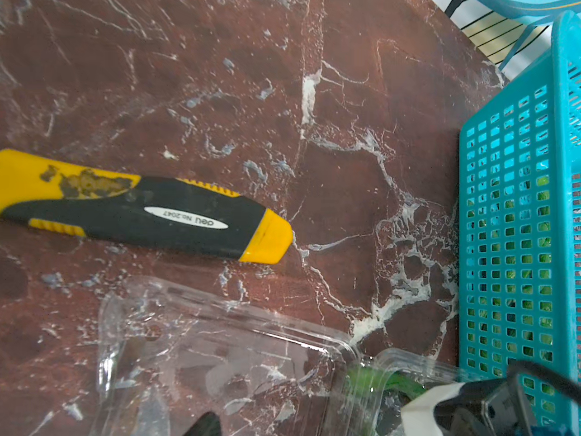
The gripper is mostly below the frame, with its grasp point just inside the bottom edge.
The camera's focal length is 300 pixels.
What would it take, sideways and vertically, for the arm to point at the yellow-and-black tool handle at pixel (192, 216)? Left by 7.2 cm; up by 3.3 cm
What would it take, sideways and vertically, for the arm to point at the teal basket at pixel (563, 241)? Right by 15.4 cm; up by 0.1 cm
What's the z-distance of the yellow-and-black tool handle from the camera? About 15.3 cm
